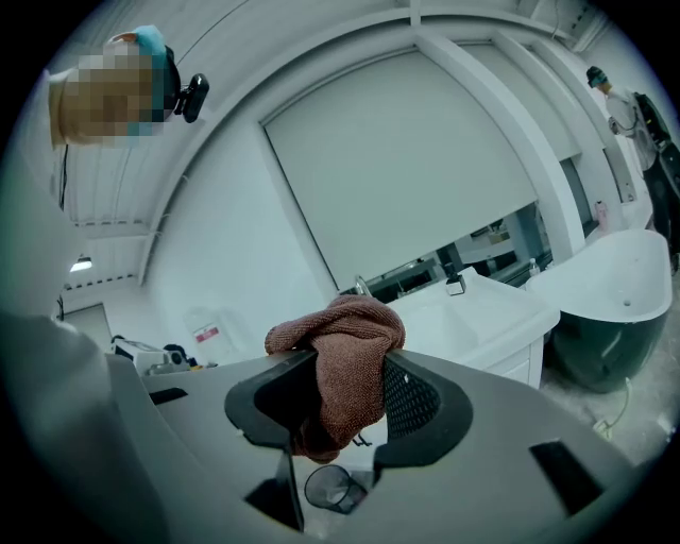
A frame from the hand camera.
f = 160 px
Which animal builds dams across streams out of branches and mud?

The beaver

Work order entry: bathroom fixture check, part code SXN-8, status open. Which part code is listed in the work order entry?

The part code listed is SXN-8.

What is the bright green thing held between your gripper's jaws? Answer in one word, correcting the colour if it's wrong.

Brown

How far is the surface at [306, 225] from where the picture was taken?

1.110 m

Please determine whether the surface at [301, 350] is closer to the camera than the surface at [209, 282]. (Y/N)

Y

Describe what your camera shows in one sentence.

A gripper holds a bunched-up brown cloth in a white room with a sink, a freestanding bathtub, large windows with blinds, and two people partly in view.

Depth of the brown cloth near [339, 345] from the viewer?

0.095 m

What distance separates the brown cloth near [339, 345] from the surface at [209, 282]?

1.716 m

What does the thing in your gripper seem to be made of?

It seems to be made of a soft, textured fabric like terry towelling.

